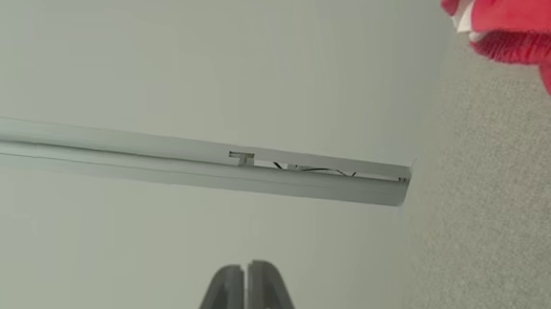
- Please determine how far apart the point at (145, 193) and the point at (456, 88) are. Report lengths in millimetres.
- 517 millimetres.
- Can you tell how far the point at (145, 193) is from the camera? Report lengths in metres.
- 0.762 metres.
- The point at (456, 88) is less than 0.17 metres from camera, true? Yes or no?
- No.
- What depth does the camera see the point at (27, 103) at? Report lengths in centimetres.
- 70.7 centimetres.
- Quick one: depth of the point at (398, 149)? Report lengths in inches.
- 30.1 inches.
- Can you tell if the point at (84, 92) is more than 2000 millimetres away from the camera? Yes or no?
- No.
